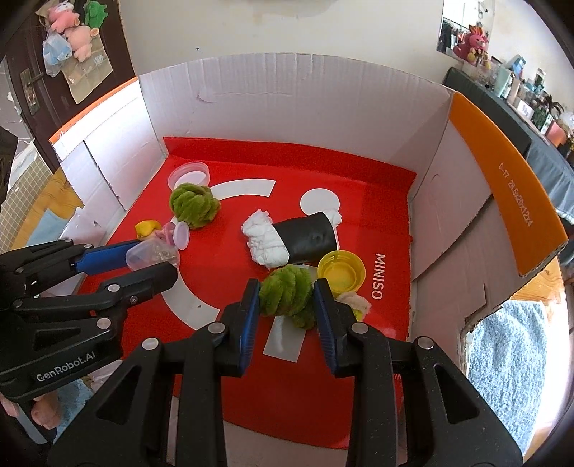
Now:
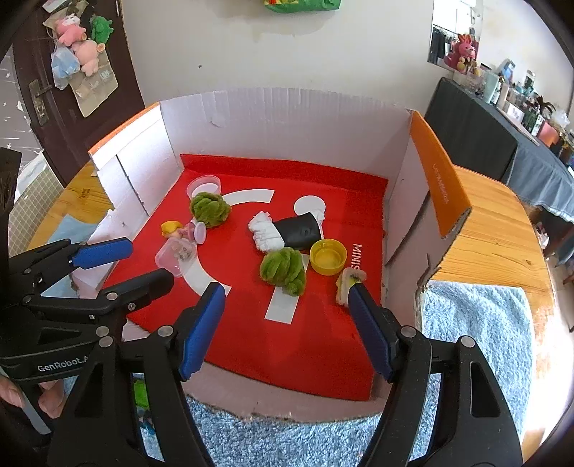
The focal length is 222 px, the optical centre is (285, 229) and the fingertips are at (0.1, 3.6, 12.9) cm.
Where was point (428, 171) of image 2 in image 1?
[490, 172]
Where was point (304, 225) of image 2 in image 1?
[315, 230]
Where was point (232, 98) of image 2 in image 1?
[224, 66]
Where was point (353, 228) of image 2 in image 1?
[373, 233]
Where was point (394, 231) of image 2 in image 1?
[425, 239]
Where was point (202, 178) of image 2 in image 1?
[187, 165]
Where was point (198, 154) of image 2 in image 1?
[184, 136]
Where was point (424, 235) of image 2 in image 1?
[478, 256]
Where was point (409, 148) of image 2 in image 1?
[447, 136]
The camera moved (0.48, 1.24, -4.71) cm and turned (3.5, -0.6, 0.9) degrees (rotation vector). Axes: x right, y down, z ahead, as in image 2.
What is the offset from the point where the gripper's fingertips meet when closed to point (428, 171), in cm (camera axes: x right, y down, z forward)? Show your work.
Match in image 1: (490, 172)
Lens distortion: too large to triangulate
Estimated depth: about 11.4 cm
Right of the camera: about 8.9 cm
Down from the camera: about -3.6 cm
Offset = (right, down, depth) - fingertips = (8.9, -3.6, 11.4) - (0.1, 3.6, 12.9) = (8.8, -7.2, -1.5) cm
Between the fingers? no
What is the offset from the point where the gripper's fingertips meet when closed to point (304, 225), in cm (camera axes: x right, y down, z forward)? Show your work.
Match in image 1: (315, 230)
Lens distortion: small
Without the rotation = (315, 230) rotated by (-3.5, 0.6, -0.9) degrees = (318, 243)
Disparity in y = 243 - 225 = 18 px
Pixels from centre = 243 - 229 = 14 px
Depth = (focal length * move down - pixels from centre * move ahead) / disparity = (222 * 1.24 - 14 * (-4.71)) / 18 = (275.28 - (-65.94)) / 18 = 341.22 / 18 = 19.0 cm
Right of the camera = (x - centre x) * depth / focal length = (304 - 285) * 19.0 / 222 = 1.6 cm
Down from the camera = (y - centre y) * depth / focal length = (225 - 229) * 19.0 / 222 = -0.3 cm
Offset = (right, down, depth) - fingertips = (1.6, -0.3, 19.0) - (0.1, 3.6, 12.9) = (1.5, -3.9, 6.1) cm
Between the fingers? no
